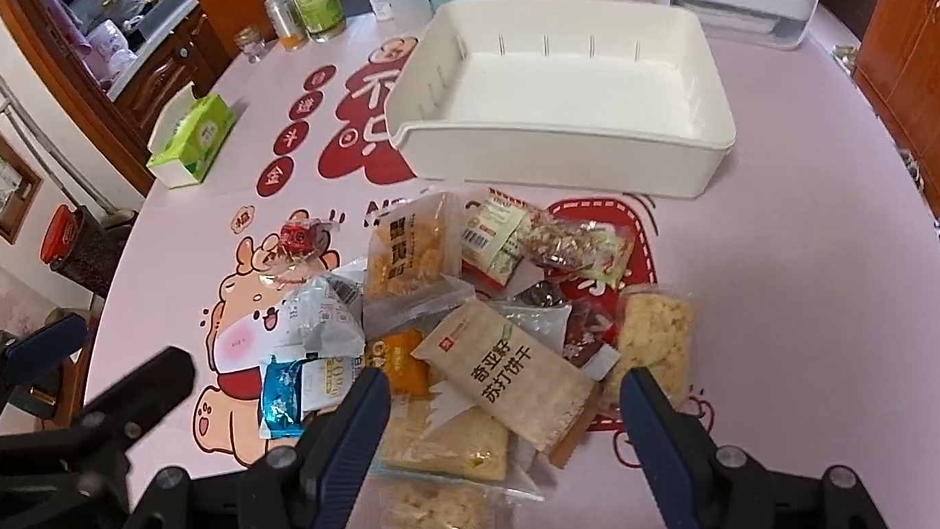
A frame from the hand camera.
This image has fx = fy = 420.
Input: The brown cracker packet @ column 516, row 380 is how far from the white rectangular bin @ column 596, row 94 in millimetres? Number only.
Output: 343
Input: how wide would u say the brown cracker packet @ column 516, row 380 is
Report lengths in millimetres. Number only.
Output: 58
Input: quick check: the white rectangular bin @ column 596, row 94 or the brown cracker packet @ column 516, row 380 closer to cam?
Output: brown cracker packet
